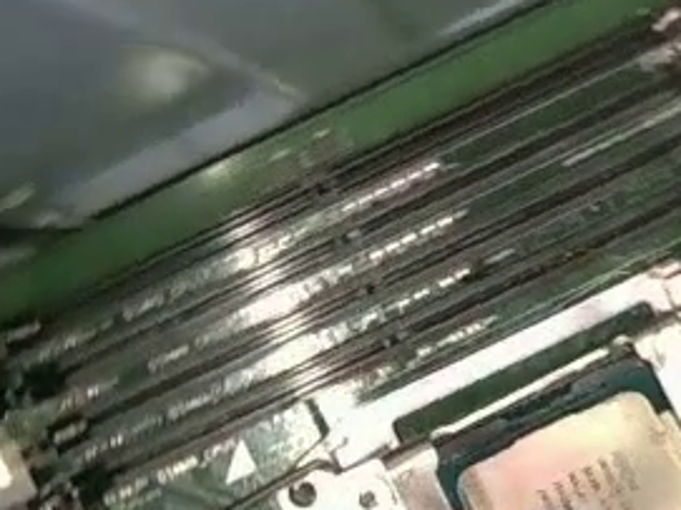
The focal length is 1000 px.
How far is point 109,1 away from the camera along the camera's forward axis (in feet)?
0.331

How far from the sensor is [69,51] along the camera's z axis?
0.367ft

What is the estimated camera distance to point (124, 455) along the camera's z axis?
200 millimetres

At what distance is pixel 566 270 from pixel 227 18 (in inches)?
3.46

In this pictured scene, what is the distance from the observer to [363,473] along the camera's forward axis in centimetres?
19.1

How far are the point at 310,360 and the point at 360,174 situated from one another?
0.036 m

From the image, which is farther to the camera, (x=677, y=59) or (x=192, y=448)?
(x=192, y=448)

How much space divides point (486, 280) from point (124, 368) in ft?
0.229

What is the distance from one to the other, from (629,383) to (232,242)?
3.08 inches

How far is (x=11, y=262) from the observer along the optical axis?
0.661 feet

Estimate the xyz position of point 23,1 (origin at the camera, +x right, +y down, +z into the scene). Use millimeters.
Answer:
(-28, -23, 94)

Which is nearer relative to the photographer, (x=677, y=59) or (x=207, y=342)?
(x=677, y=59)

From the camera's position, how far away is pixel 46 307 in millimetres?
199

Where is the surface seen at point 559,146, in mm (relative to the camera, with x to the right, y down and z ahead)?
(40, -20, 180)

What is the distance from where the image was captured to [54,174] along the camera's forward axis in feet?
0.560

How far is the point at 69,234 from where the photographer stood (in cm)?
20.0
